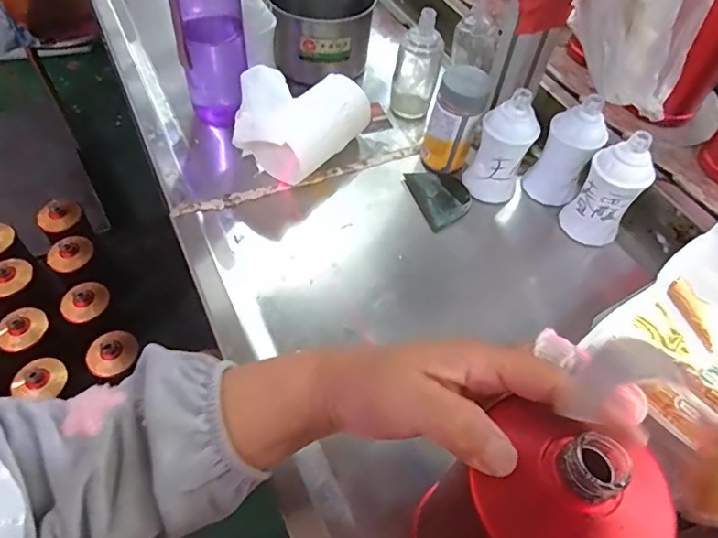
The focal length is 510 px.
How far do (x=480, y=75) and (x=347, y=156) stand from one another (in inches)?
6.66

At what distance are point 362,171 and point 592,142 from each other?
0.783 ft

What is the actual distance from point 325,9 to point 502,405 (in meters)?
0.611

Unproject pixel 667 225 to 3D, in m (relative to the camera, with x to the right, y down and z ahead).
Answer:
(0.323, -0.046, 0.543)

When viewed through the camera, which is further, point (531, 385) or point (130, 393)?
point (130, 393)

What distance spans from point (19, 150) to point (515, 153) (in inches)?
53.95

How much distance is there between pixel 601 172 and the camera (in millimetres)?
490

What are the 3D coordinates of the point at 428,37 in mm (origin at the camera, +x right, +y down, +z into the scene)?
(79, -266, 587)

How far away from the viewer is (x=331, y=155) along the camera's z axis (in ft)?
1.883

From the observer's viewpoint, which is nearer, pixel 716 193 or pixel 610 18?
pixel 610 18

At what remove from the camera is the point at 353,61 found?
66.5cm

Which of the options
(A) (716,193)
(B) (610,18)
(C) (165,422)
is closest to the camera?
(C) (165,422)

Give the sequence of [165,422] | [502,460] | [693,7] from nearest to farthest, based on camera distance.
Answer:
1. [502,460]
2. [165,422]
3. [693,7]

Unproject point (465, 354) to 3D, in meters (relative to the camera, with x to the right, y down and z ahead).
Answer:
(0.052, 0.042, 0.249)

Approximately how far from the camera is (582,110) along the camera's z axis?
50.7 centimetres

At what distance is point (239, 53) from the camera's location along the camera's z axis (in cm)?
54.7

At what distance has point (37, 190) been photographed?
1.327m

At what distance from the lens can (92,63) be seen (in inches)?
68.50

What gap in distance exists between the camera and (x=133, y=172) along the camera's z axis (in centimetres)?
157.4

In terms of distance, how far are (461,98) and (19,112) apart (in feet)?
4.558

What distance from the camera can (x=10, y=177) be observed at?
1.325 m

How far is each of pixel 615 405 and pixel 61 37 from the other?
1.384m

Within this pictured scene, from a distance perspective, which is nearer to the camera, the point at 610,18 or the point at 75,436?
the point at 75,436
